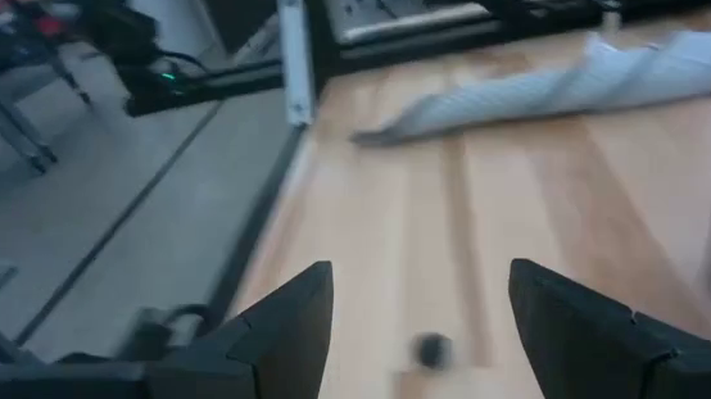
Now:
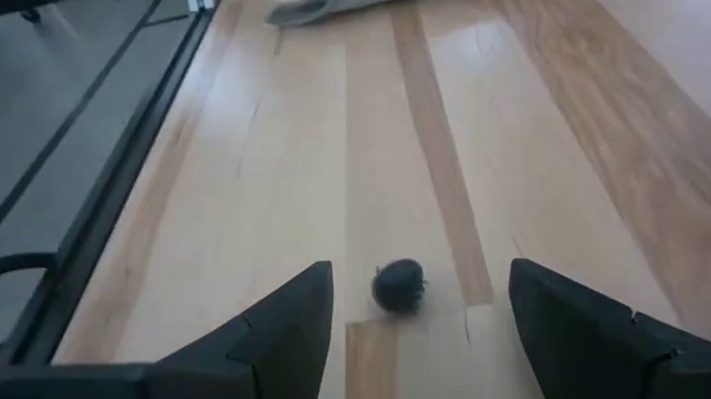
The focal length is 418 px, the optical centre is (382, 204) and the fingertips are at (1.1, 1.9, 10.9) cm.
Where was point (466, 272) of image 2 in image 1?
[477, 341]
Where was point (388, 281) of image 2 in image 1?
[422, 345]
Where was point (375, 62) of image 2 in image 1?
[425, 178]
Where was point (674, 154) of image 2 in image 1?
[629, 275]
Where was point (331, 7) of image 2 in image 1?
[398, 134]
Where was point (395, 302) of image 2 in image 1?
[427, 359]
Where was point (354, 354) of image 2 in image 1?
[399, 393]
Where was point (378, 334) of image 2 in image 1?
[416, 381]
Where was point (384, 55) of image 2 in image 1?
[432, 174]
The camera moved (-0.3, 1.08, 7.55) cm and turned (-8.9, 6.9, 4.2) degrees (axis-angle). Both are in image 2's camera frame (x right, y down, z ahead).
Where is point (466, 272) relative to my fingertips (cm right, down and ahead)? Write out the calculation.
Match in image 1: (477, 341)
Lens distortion: small
Without the rotation = (477, 341) rotated by (8.9, -6.9, -4.2) degrees = (430, 265)
Shift in x = 430 - 466 = -36 px
Pixels from centre = 430 - 382 = 48 px
Depth = (focal length × move right - pixels from centre × move ahead) / shift = (418 × (-0.3) - 48 × 7.55) / (-36) = (-125.4 - 362.4) / (-36) = -487.8 / (-36) = 13.6 cm
Right of the camera = (x - centre x) × depth / focal length = (466 - 382) × 13.6 / 418 = 2.7 cm
Down from the camera = (y - centre y) × depth / focal length = (272 - 204) × 13.6 / 418 = 2.2 cm
Offset = (right, down, depth) - fingertips = (2.7, 2.2, 13.6) - (1.1, 1.9, 10.9) = (1.6, 0.3, 2.7) cm
Would closing now pinch that exact spot? no
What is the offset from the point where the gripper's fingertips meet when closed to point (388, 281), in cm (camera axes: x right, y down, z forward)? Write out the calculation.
Match in image 1: (422, 345)
Lens distortion: small, but the parallax is too slight for a reliable depth
Depth ≈ 11.6 cm
Right of the camera = (x - centre x) × depth / focal length = (388 - 382) × 11.6 / 418 = 0.2 cm
Down from the camera = (y - centre y) × depth / focal length = (281 - 204) × 11.6 / 418 = 2.1 cm
Offset = (right, down, depth) - fingertips = (0.2, 2.1, 11.6) - (1.1, 1.9, 10.9) = (-0.9, 0.2, 0.7) cm
Would closing now pinch that exact spot? maybe
